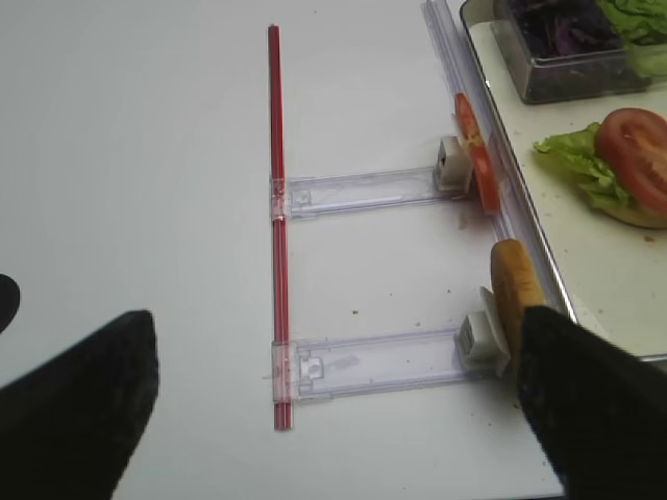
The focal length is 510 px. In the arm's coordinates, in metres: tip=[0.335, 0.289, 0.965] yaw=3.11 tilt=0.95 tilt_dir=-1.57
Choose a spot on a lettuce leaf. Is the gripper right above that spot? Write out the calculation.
Lettuce leaf: pixel (568, 155)
Spot straight below the gripper: (348, 472)
Offset right in the picture ~ 0.168 m
Offset up in the picture ~ 0.209 m
Picture right, in the arm's axes = (cos(yaw), sin(yaw)) = (cos(3.11), sin(3.11)) = (-1.000, 0.032)
Picture up, in the arm's axes = (-sin(yaw), cos(yaw)) = (-0.032, -1.000)
Move = offset right * picture right + offset up * picture up = 0.168 * (-1.000, 0.032) + 0.209 * (-0.032, -1.000) = (-0.175, -0.204) m
Target = tip + move = (0.335, 0.289) + (-0.175, -0.204) = (0.160, 0.085) m
Length of the move = sqrt((-0.175)**2 + (-0.204)**2) = 0.269 m
Lined up (within 0.02 m)? 0.269 >= 0.02, so no
